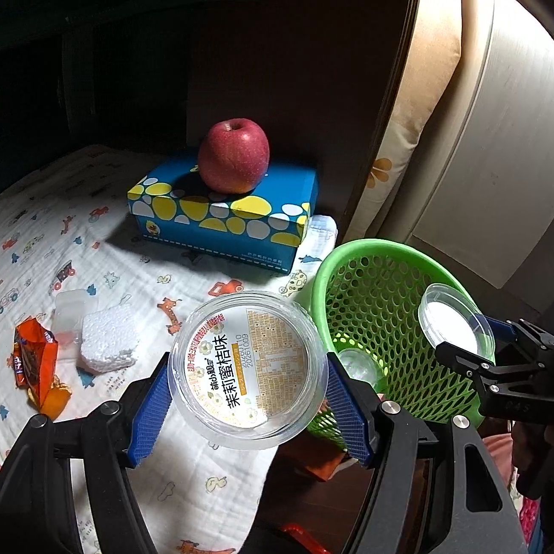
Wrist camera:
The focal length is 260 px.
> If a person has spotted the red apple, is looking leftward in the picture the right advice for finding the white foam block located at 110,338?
yes
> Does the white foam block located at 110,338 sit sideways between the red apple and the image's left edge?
yes
